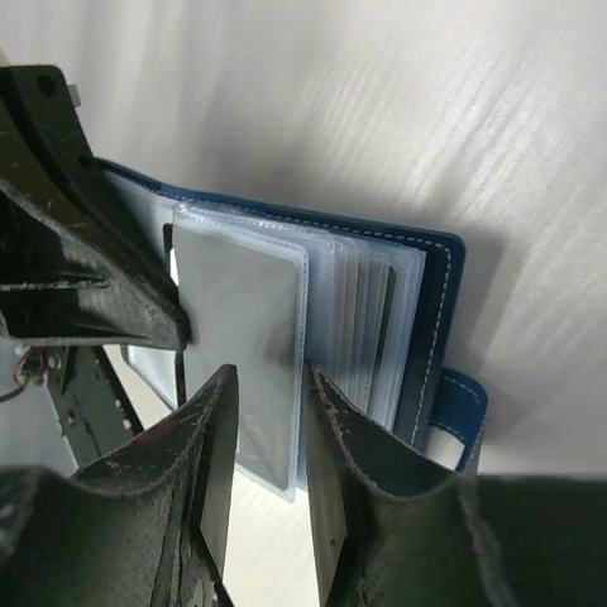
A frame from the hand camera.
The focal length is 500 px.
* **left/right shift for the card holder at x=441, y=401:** right 5.2 centimeters
